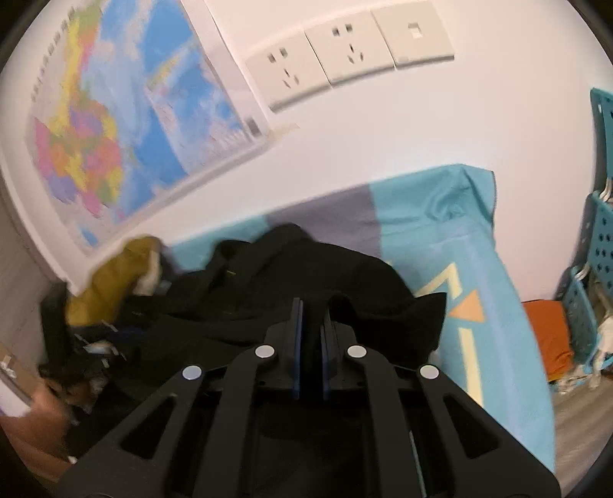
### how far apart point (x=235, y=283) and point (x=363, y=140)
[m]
0.242 meters

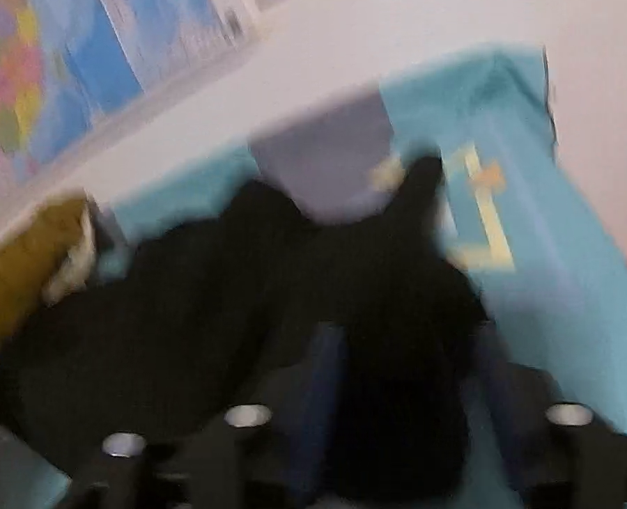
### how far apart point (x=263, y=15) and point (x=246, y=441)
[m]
0.452 meters

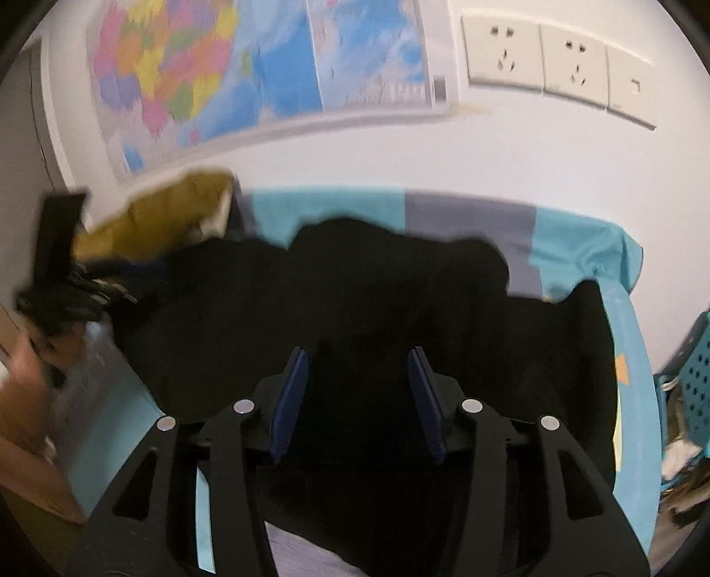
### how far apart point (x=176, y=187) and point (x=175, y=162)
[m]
0.152 meters

